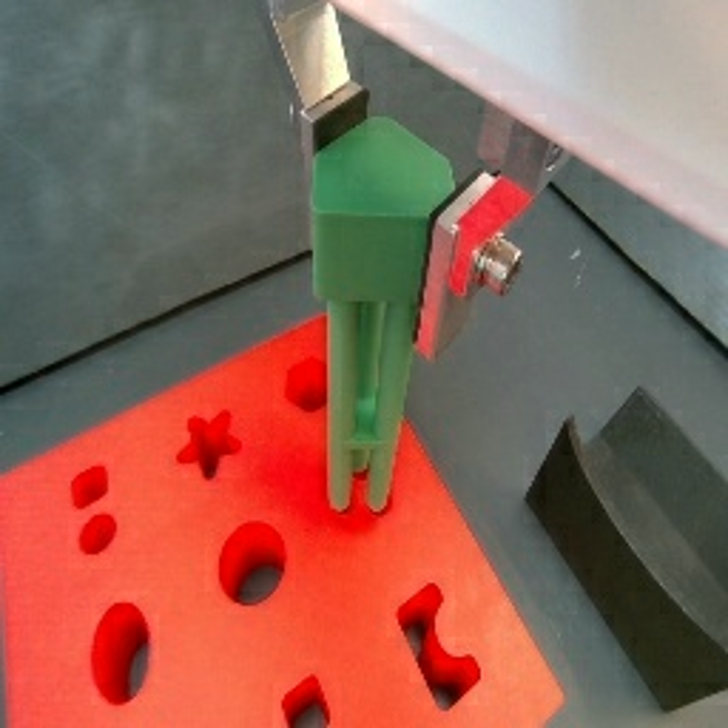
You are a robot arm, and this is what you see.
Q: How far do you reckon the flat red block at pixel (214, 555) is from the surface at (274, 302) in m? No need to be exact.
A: approx 0.20 m
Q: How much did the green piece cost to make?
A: Can't tell from the photo
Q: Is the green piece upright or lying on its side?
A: Upright
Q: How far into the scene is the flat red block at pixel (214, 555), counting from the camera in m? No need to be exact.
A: I'd estimate 0.24 m.
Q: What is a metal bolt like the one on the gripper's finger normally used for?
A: It is normally used to fasten parts together.
